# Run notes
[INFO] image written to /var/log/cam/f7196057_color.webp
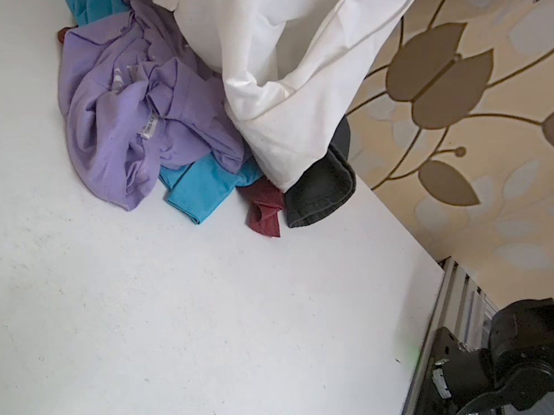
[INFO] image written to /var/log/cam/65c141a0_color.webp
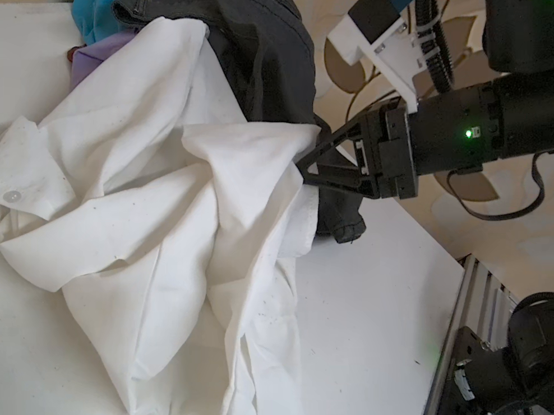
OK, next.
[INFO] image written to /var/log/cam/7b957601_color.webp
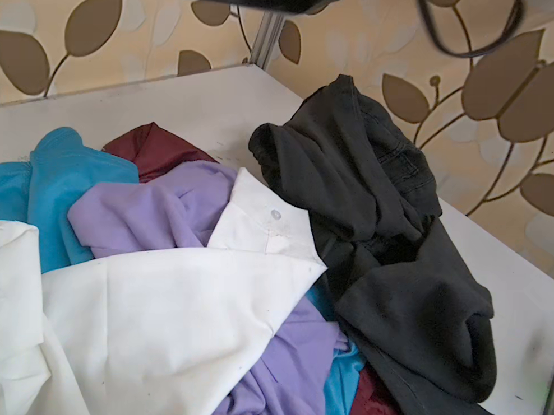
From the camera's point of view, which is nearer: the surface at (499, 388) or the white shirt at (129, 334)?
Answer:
the white shirt at (129, 334)
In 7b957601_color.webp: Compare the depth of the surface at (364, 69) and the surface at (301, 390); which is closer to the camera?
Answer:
the surface at (301, 390)
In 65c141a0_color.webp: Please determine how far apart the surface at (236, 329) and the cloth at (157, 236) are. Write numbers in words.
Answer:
nine centimetres
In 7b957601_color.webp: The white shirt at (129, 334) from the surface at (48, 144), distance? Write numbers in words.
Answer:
twenty-five centimetres
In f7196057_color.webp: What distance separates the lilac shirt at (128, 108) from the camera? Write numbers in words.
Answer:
thirty-seven centimetres
